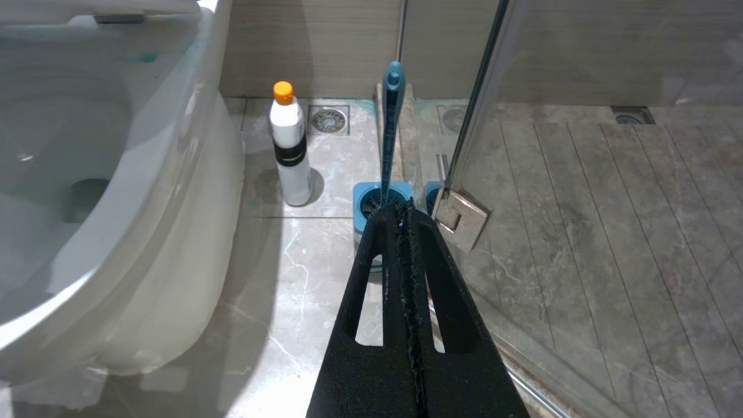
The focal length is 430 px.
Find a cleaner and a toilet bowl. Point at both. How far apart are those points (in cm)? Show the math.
Cleaner: pixel (285, 112), depth ~ 66.4 cm
Toilet bowl: pixel (86, 157), depth ~ 61.4 cm
Difference in the image plane ~ 29.1 cm
Depth difference = 66.4 - 61.4 = 5.0 cm
Straight-line distance = sqrt(difference in the image plane**2 + depth difference**2) = sqrt(29.1**2 + 5.0**2) = 29.5 cm
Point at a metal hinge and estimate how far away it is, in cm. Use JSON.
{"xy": [460, 217], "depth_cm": 49.3}
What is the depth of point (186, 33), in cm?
51.3
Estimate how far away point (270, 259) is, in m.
0.777
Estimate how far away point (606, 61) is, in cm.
29.8
